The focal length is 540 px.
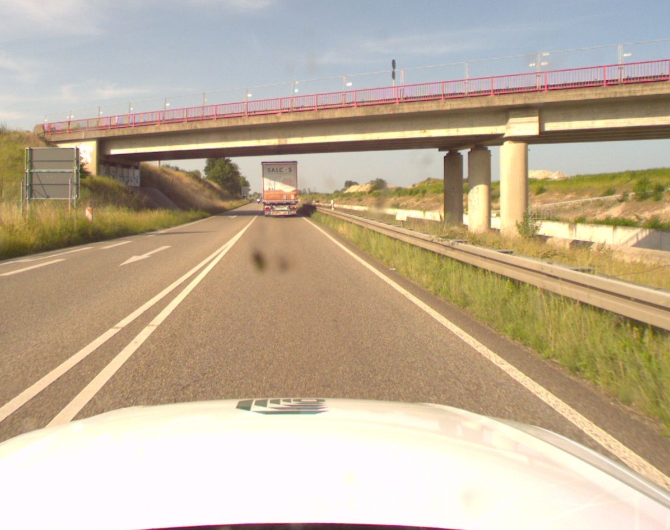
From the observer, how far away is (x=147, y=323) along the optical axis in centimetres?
659

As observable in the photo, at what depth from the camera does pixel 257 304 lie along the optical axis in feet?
25.9

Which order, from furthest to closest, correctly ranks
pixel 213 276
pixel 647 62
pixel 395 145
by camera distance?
pixel 395 145
pixel 647 62
pixel 213 276

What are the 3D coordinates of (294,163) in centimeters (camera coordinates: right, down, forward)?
(-298, -714, 3811)

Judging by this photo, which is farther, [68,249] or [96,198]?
[96,198]

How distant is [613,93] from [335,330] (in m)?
24.9

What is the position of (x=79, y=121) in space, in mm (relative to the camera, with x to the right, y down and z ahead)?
(-20361, -11071, 40184)

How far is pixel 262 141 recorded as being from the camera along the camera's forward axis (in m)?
35.0

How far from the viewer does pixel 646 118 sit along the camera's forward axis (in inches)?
1053

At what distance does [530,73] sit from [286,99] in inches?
545

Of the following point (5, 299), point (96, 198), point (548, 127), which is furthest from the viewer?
point (96, 198)

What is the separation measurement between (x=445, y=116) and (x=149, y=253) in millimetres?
20722

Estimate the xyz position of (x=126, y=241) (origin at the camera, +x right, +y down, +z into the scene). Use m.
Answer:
(-7.79, -0.84, 19.48)

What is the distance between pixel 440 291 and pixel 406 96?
23440 millimetres

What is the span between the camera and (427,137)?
101 feet

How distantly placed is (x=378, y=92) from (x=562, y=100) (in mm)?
9297

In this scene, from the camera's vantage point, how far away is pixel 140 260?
13.1 metres

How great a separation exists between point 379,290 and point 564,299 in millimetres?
3310

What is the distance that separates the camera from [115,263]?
12.6 m

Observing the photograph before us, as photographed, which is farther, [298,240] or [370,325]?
[298,240]

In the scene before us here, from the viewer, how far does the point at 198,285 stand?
942cm

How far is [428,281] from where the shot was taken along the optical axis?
369 inches

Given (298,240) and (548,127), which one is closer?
(298,240)
